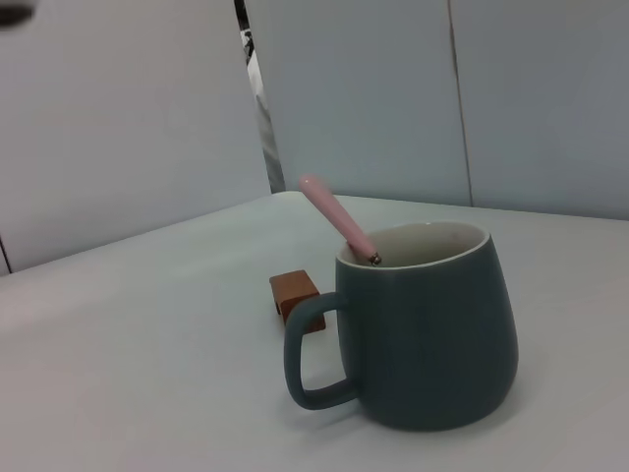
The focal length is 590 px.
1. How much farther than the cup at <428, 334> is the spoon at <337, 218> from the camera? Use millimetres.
Something like 44 mm.
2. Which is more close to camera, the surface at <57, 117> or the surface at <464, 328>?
I'd say the surface at <464, 328>.
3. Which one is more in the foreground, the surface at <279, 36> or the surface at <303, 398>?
That's the surface at <303, 398>.
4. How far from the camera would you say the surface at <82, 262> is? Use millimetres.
It's 777 mm away.
